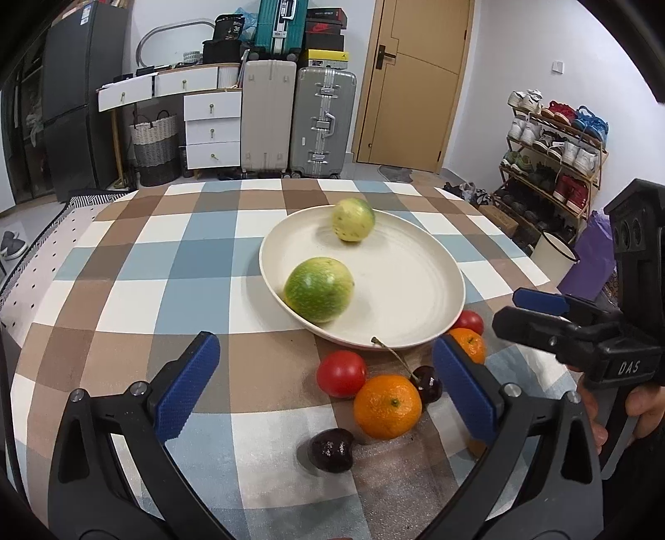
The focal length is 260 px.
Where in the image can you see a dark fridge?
(71, 96)

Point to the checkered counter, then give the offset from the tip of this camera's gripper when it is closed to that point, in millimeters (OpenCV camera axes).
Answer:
(125, 291), offset (-234, 1, 101)

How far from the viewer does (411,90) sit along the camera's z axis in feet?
6.831

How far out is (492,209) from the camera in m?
1.501

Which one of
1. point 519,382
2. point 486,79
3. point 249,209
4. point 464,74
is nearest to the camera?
point 519,382

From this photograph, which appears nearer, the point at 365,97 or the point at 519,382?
the point at 519,382

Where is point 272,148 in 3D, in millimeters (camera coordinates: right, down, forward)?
(-386, -822, 1719)

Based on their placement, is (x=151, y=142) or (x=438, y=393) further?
(x=151, y=142)

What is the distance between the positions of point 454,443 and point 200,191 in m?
0.528

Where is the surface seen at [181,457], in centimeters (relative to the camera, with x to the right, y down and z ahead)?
(-10.3, 14.1, 12.0)

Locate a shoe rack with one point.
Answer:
(553, 141)

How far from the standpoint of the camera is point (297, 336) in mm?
225

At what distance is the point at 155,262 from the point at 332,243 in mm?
236

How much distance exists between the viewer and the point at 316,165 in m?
1.818

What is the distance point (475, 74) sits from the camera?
6.195 feet

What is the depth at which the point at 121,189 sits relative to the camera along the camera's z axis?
1564 millimetres

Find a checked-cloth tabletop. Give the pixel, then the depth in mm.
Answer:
(200, 233), 331 mm

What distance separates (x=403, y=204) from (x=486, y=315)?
10.95 inches

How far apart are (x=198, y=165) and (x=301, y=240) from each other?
1805mm

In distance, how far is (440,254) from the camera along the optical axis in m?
0.312

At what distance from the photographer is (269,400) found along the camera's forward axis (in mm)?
173

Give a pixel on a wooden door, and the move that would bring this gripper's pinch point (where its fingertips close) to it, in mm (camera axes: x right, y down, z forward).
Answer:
[416,79], offset (927, -1882, 1873)
